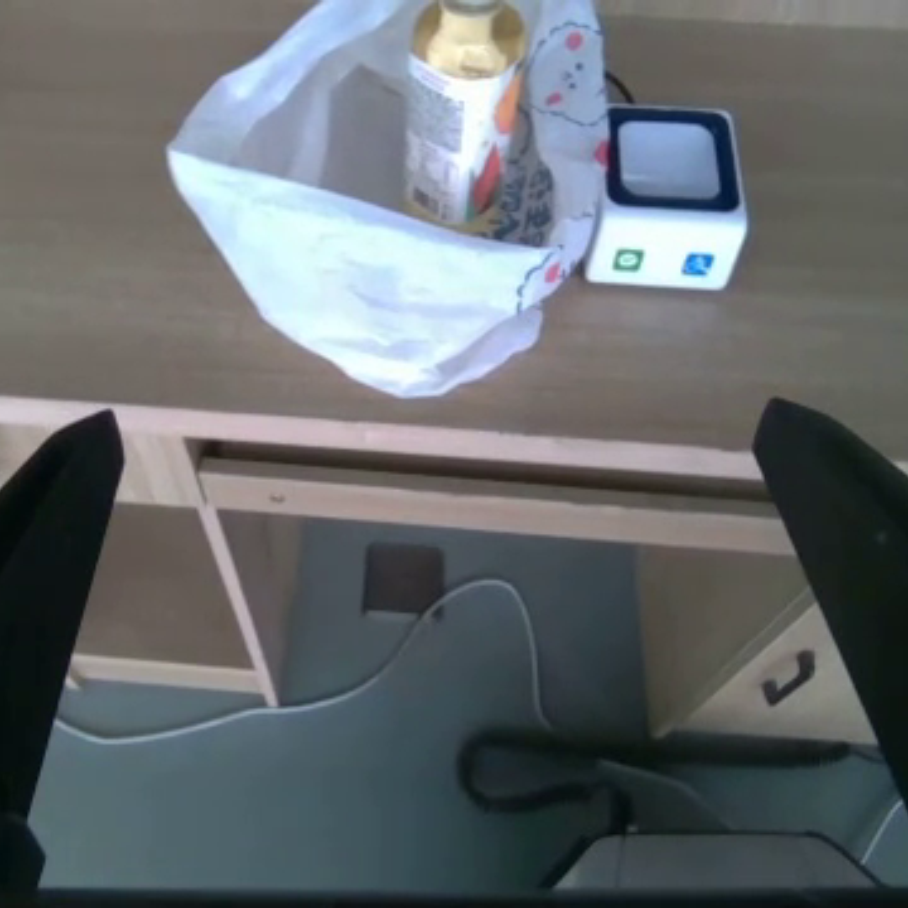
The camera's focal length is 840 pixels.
Let me check the distance from the bag @ (404, 298) to the bottle @ (467, 54). Tell me briefly. Answer: distance from the bag @ (404, 298) to the bottle @ (467, 54) is roughly 5.9 in
What's the minimum gripper opening that fits around the white barcode scanner? Tell me briefly. Answer: The white barcode scanner has a width of 3.4 in.
Whats the length of the white barcode scanner
Tell me briefly. Answer: Along its longest axis, the white barcode scanner measures 4.8 in.
